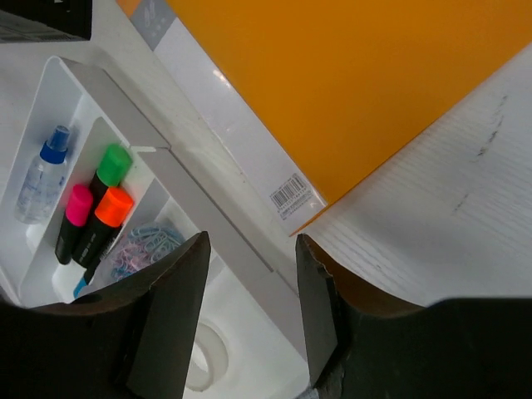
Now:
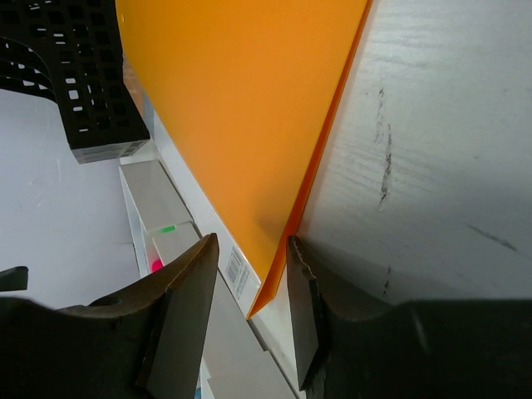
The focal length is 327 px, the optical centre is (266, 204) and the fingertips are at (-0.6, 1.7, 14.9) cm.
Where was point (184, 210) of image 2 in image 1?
[156, 134]
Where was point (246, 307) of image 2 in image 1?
[294, 226]
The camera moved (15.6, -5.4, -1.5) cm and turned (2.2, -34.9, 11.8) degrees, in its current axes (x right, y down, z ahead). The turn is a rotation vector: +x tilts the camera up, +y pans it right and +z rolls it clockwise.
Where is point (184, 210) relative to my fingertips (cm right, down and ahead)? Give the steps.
Same point in image 1: (156, 134)
Lens distortion: small
Without the rotation = (156, 134) rotated by (-2.2, 34.9, -11.8) degrees = (350, 151)
Parallax in x = 350 − 184 = 166 px
Pixels from centre = 350 − 266 = 84 px
Depth = (focal length × move right − pixels from centre × move ahead) / parallax = (327 × 15.6 − 84 × (-1.5)) / 166 = (5101.2 − (-126)) / 166 = 5227.2 / 166 = 31.5 cm
Right of the camera = (x − centre x) × depth / focal length = (184 − 266) × 31.5 / 327 = -7.9 cm
Down from the camera = (y − centre y) × depth / focal length = (210 − 204) × 31.5 / 327 = 0.6 cm
Offset = (right, down, depth) − fingertips = (-7.9, 0.6, 31.5) − (-0.6, 1.7, 14.9) = (-7.3, -1.1, 16.6) cm
Between the fingers? no
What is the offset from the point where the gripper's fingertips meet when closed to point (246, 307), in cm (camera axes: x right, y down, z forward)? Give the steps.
Same point in image 1: (294, 226)
Lens distortion: small
Without the rotation = (294, 226) rotated by (-2.2, 34.9, -11.8) degrees = (545, 214)
Parallax in x = 545 − 246 = 299 px
Pixels from centre = 545 − 266 = 279 px
Depth = (focal length × move right − pixels from centre × move ahead) / parallax = (327 × 15.6 − 279 × (-1.5)) / 299 = (5101.2 − (-418.5)) / 299 = 5519.7 / 299 = 18.5 cm
Right of the camera = (x − centre x) × depth / focal length = (246 − 266) × 18.5 / 327 = -1.1 cm
Down from the camera = (y − centre y) × depth / focal length = (307 − 204) × 18.5 / 327 = 5.8 cm
Offset = (right, down, depth) − fingertips = (-1.1, 5.8, 18.5) − (-0.6, 1.7, 14.9) = (-0.5, 4.1, 3.6) cm
Between the fingers? no
